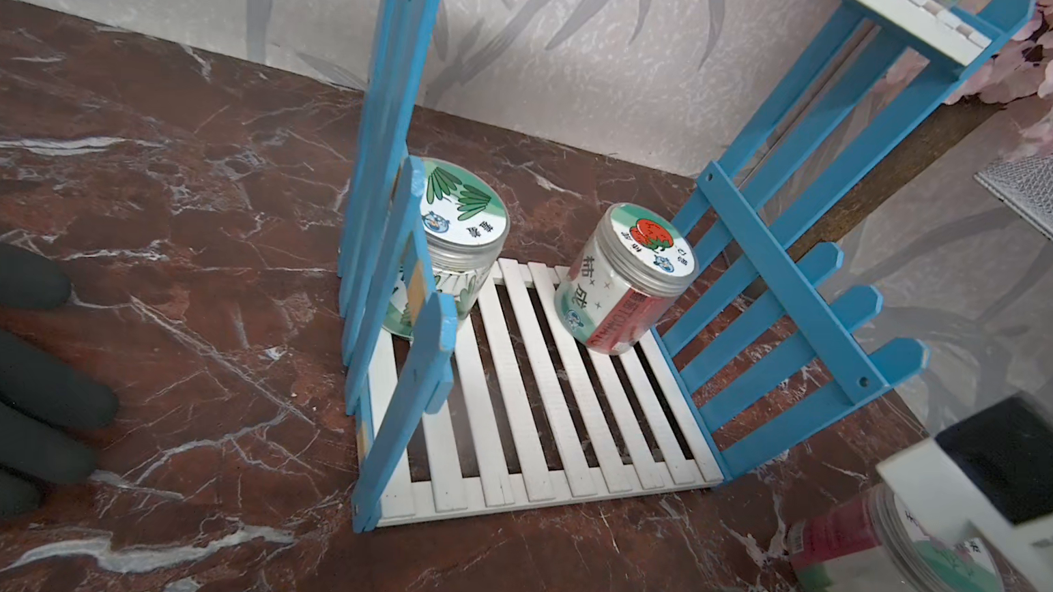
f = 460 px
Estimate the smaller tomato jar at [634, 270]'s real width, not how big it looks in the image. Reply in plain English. roughly 7.6 cm
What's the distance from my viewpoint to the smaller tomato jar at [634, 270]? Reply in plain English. I'd estimate 33.4 cm.
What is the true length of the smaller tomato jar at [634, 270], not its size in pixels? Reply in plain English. About 11.4 cm.
